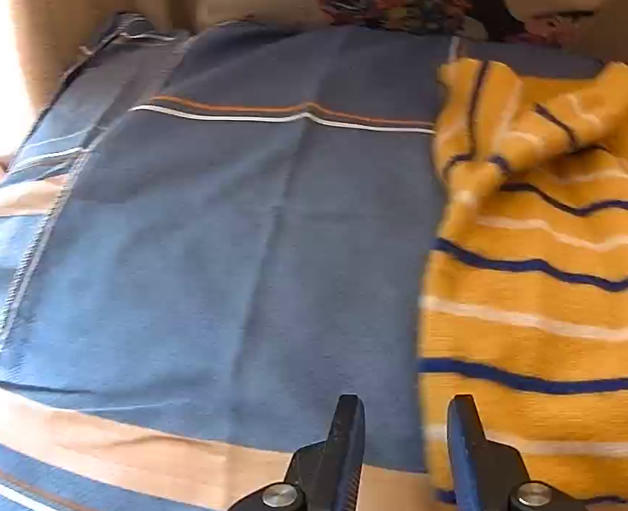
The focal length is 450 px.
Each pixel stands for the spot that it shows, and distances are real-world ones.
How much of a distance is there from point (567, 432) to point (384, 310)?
0.09 meters

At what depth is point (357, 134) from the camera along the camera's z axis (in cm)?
25.6

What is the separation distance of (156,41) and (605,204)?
1.352 feet

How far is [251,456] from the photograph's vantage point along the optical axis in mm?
150

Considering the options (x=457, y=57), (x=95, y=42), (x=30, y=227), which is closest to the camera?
(x=30, y=227)

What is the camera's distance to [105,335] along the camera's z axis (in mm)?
189

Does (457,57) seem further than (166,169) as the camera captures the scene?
Yes

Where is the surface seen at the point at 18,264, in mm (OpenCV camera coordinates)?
(-173, 2, 219)

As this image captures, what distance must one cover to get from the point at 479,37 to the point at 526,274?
0.867 ft

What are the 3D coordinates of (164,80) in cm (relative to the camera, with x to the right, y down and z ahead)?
(-11.6, -13.0, 30.7)

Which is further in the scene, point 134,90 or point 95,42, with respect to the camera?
point 95,42

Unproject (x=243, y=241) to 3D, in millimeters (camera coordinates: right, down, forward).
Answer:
(-34, -7, 215)

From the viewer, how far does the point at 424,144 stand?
0.25 meters

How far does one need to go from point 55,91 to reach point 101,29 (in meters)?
0.09

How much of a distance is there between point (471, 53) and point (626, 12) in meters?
0.21

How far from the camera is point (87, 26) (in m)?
0.38

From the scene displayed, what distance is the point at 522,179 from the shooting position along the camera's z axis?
17.7cm

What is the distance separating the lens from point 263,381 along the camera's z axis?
168 mm

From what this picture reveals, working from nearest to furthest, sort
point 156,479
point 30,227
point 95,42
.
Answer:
point 156,479, point 30,227, point 95,42

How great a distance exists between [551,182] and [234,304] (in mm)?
150

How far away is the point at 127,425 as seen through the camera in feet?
0.53

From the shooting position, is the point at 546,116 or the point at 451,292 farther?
the point at 546,116

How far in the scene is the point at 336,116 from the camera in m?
0.27
